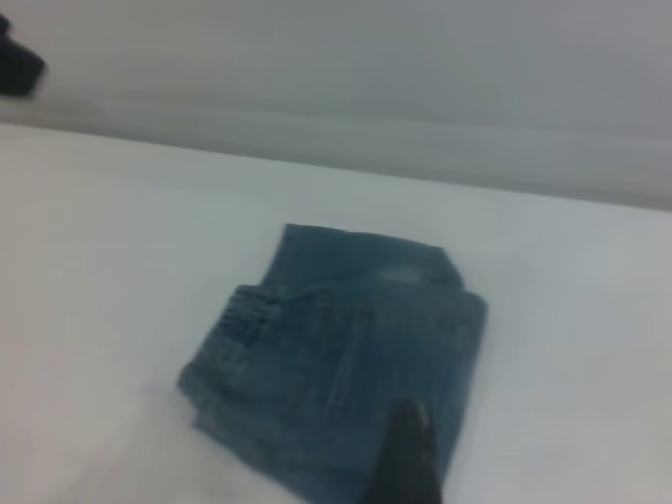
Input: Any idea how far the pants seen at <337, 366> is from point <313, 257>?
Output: Around 14 cm.
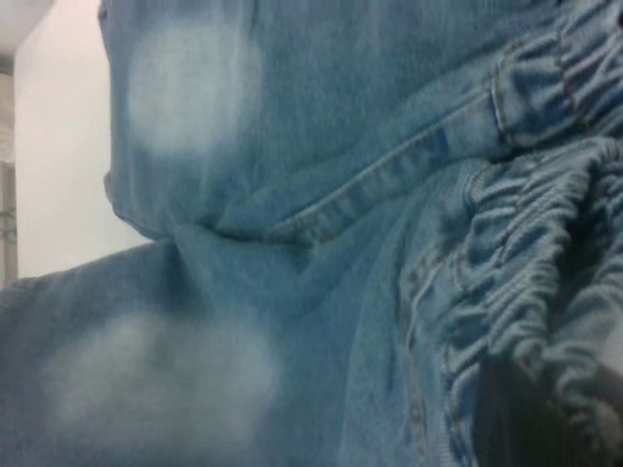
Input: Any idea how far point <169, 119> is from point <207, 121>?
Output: Around 6 cm.
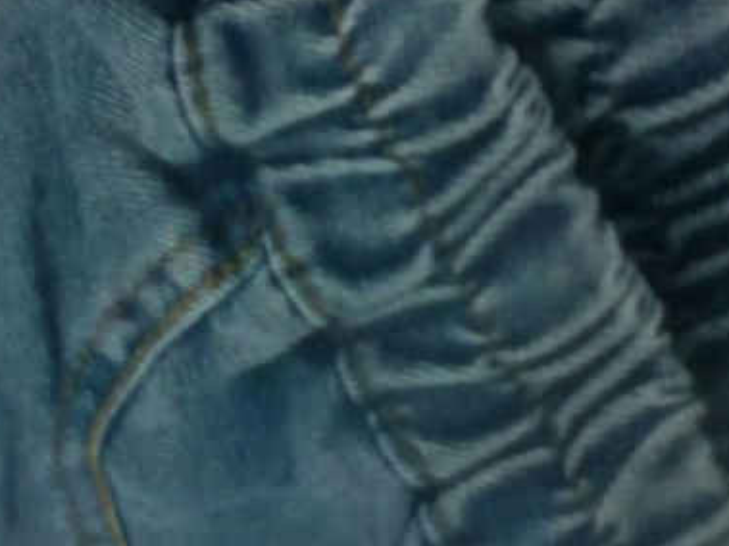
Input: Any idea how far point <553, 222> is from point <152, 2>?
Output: Around 7 cm.
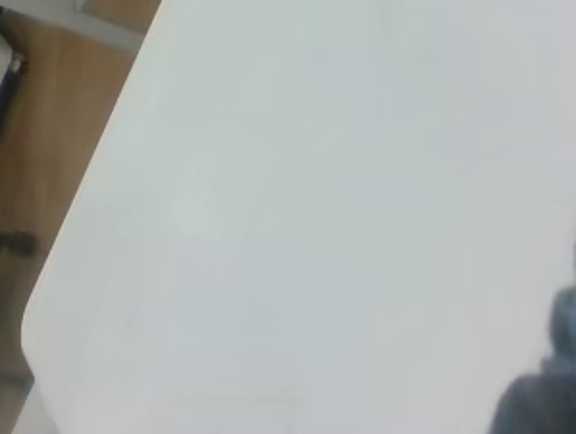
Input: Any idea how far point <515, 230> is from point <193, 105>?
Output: Around 30 cm.
